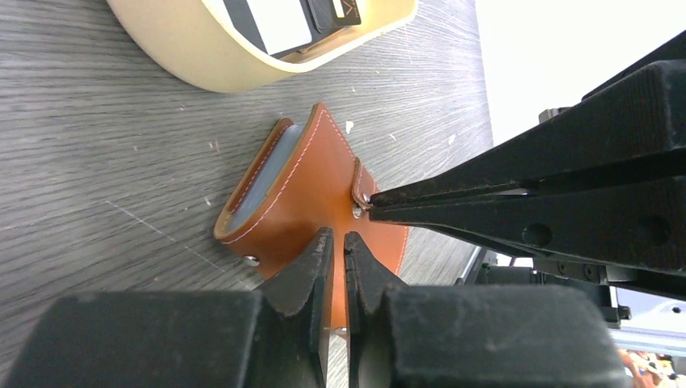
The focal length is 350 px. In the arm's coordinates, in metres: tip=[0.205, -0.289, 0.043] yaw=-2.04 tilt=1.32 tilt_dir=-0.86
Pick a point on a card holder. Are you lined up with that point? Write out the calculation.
Card holder: at (301, 197)
Where the gripper would land, going straight down: (337, 237)
Offset right in the picture ~ -0.021 m
Offset up in the picture ~ 0.014 m
Picture right, in the arm's axes = (cos(yaw), sin(yaw)) = (cos(-2.04), sin(-2.04)) = (-0.452, -0.892)
Picture up, in the arm's axes = (-sin(yaw), cos(yaw)) = (0.892, -0.452)
Move = offset right * picture right + offset up * picture up = -0.021 * (-0.452, -0.892) + 0.014 * (0.892, -0.452) = (0.022, 0.012) m
Goal = tip + move = (0.205, -0.289) + (0.022, 0.012) = (0.227, -0.277) m
Distance to move = sqrt(0.022**2 + 0.012**2) = 0.025 m
Lined up (within 0.02 m)? 0.025 >= 0.02, so no
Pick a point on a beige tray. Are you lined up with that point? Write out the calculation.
Beige tray: at (182, 30)
Where the gripper would land, going straight down: (337, 237)
Offset right in the picture ~ -0.079 m
Offset up in the picture ~ 0.050 m
Picture right, in the arm's axes = (cos(yaw), sin(yaw)) = (cos(-2.04), sin(-2.04)) = (-0.452, -0.892)
Picture up, in the arm's axes = (-sin(yaw), cos(yaw)) = (0.892, -0.452)
Move = offset right * picture right + offset up * picture up = -0.079 * (-0.452, -0.892) + 0.050 * (0.892, -0.452) = (0.080, 0.048) m
Goal = tip + move = (0.205, -0.289) + (0.080, 0.048) = (0.285, -0.241) m
Distance to move = sqrt(0.080**2 + 0.048**2) = 0.093 m
Lined up (within 0.02 m)? 0.093 >= 0.02, so no
